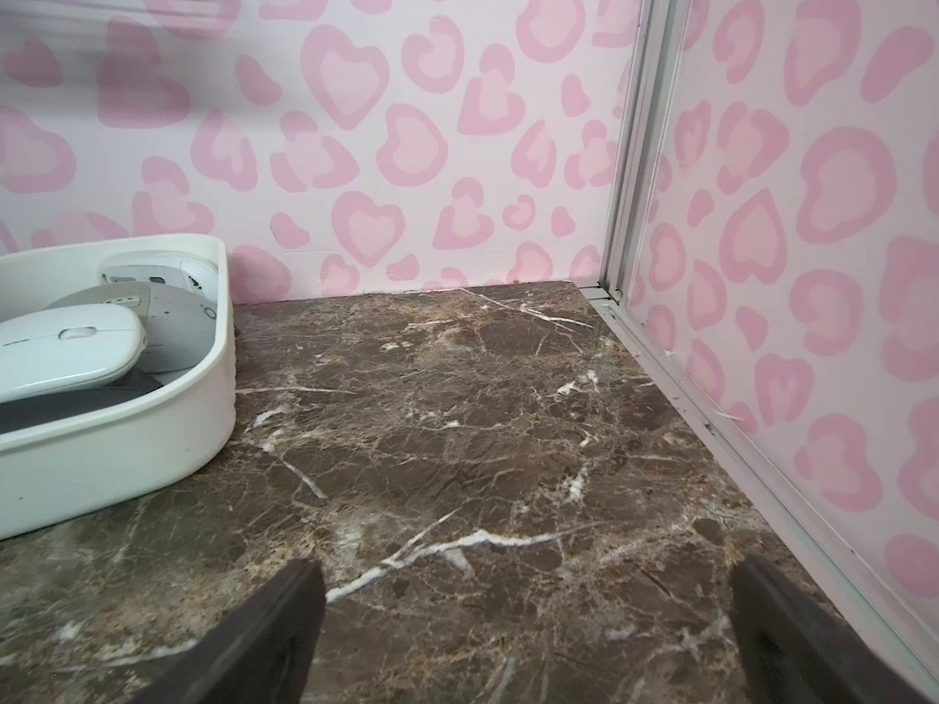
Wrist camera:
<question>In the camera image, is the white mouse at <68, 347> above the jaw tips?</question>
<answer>Yes.</answer>
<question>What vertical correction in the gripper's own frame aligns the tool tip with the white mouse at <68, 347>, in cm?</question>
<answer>It's 2.4 centimetres down in the gripper's frame.</answer>
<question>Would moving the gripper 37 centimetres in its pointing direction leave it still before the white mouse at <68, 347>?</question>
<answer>no</answer>
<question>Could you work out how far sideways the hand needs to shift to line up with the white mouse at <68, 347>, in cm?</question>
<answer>It's 26.5 centimetres to the left.</answer>
